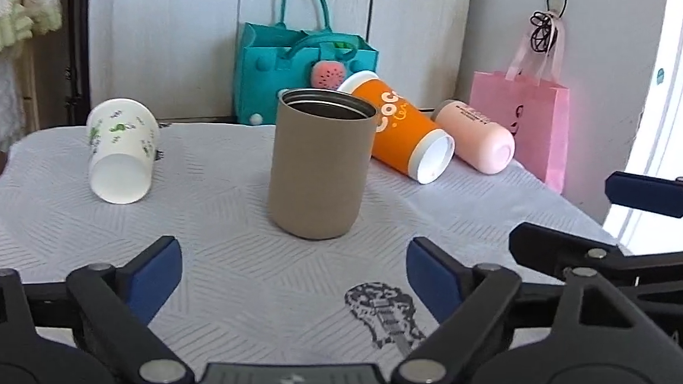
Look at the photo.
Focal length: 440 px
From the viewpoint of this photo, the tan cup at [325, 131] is 0.306 m away.
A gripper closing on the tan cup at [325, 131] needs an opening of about 0.072 m.
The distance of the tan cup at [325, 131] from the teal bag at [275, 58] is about 0.595 m.
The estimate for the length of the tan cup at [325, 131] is 0.117 m.
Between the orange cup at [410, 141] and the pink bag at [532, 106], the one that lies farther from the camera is the pink bag.
